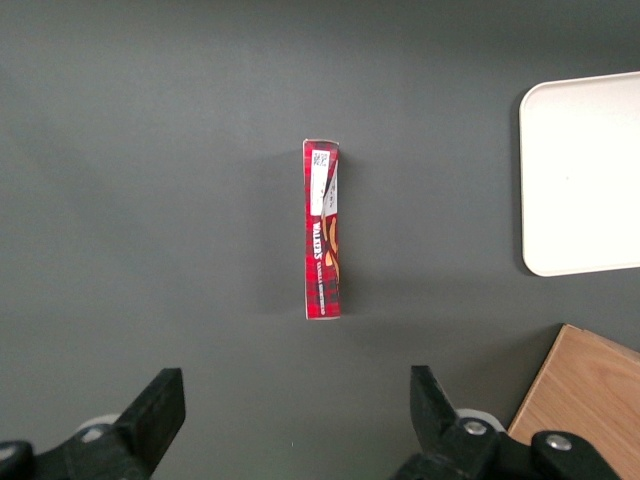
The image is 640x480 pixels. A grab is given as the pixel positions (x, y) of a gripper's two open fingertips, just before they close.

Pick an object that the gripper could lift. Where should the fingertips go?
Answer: [[298, 231], [334, 230]]

